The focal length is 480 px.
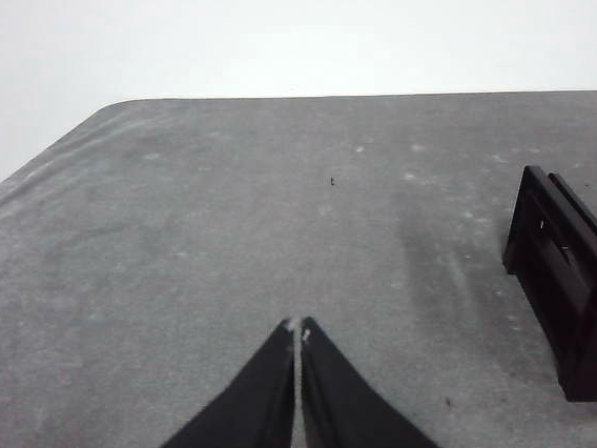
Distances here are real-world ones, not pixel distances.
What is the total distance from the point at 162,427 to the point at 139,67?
588 mm

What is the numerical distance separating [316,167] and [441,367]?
0.279 metres

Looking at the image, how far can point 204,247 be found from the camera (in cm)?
38.5

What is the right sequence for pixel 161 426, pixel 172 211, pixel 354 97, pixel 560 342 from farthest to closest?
pixel 354 97, pixel 172 211, pixel 560 342, pixel 161 426

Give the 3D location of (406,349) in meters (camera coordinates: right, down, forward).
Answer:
(0.064, 0.074, 0.284)

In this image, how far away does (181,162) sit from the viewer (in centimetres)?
53.2

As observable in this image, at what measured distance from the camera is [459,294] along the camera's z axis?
0.323m

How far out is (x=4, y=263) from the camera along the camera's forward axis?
0.380 metres

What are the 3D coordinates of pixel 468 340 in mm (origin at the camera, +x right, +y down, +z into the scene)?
(102, 70, 288)

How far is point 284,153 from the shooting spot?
54.2 centimetres

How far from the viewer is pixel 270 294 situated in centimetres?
33.1

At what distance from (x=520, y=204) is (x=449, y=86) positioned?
42.0 centimetres

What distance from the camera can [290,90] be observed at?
2.312ft

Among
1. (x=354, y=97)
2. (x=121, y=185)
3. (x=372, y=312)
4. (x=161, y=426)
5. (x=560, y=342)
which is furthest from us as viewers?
(x=354, y=97)

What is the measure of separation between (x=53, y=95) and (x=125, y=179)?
1.102ft

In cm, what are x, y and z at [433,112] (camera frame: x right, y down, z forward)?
(18.0, -15.0, 63.7)

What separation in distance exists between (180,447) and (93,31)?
73.8cm

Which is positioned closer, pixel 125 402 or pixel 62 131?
pixel 125 402

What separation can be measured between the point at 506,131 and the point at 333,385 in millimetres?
552

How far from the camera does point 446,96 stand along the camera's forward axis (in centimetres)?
69.2

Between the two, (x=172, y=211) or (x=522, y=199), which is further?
(x=172, y=211)

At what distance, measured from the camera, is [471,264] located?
1.153 feet

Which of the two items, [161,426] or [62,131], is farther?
[62,131]
